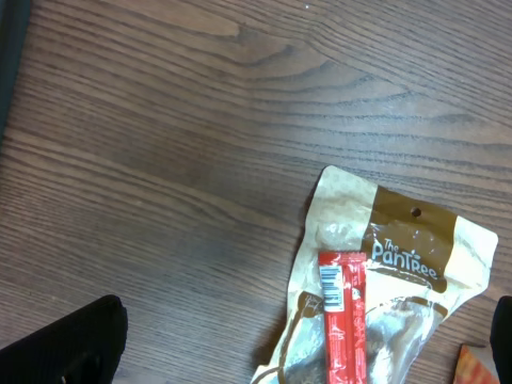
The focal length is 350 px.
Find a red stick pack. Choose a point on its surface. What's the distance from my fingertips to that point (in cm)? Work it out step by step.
Where the fingertips would meet: at (300, 316), depth ≈ 9.5 cm
Red stick pack: at (341, 265), depth ≈ 24.4 cm
Forward = object depth − fingertip depth = 24.4 − 9.5 = 14.9 cm
Right of the fingertips ≈ 2.7 cm
Down from the fingertips ≈ 1.7 cm
Straight-line distance = √(forward² + right² + down²) = √(14.9² + 2.7² + 1.7²) = 15.2 cm
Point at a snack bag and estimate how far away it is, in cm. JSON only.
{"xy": [427, 249], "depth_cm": 25.7}
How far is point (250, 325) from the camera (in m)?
0.28
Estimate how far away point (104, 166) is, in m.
0.25
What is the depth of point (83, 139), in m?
0.25
